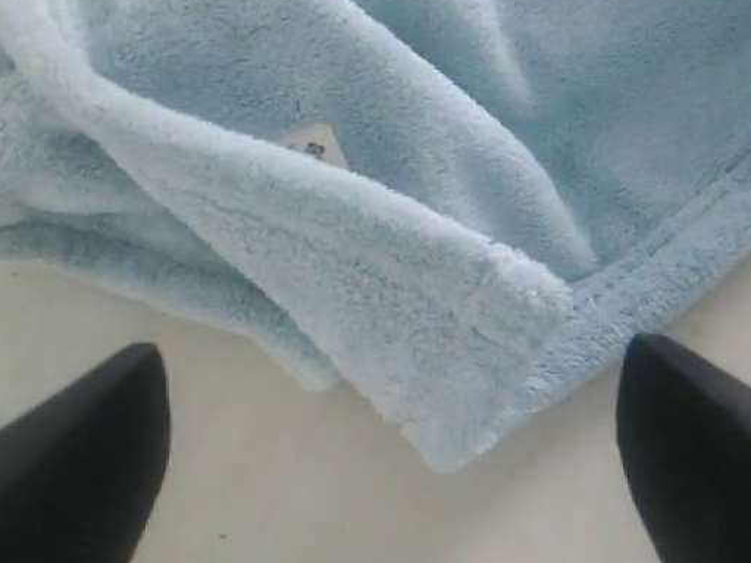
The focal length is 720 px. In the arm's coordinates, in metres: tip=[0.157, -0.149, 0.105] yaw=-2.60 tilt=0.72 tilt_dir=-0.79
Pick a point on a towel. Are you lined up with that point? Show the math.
Towel: at (437, 153)
Going straight down, the gripper lands at: (462, 447)
Error right in the picture ≈ -0.004 m
Error up in the picture ≈ 0.086 m
Picture right, in the arm's axes = (cos(yaw), sin(yaw)) = (cos(-2.60), sin(-2.60)) = (-0.857, -0.516)
Picture up, in the arm's axes = (-sin(yaw), cos(yaw)) = (0.516, -0.857)
Move = error right · picture right + error up · picture up = -0.004 · (-0.857, -0.516) + 0.086 · (0.516, -0.857) = (0.048, -0.072) m
New position = tip + move = (0.157, -0.149) + (0.048, -0.072) = (0.205, -0.221) m
Distance to move = √(0.048² + (-0.072)²) = 0.087 m
Lined up (within 0.02 m)? 0.087 ≥ 0.02, so no
